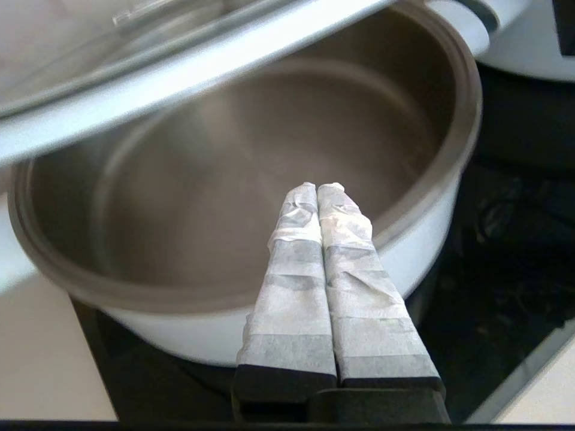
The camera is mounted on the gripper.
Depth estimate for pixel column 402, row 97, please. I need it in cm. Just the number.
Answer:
34.4
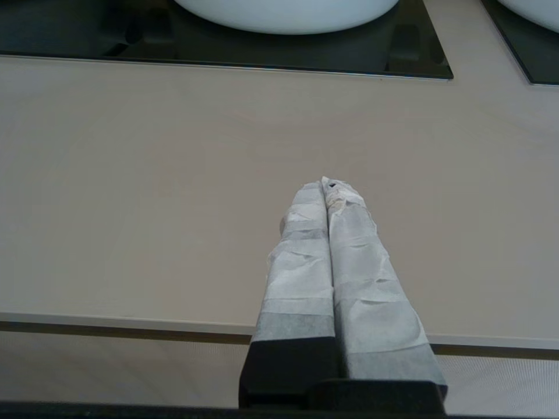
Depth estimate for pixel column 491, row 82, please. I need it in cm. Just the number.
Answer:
35.8
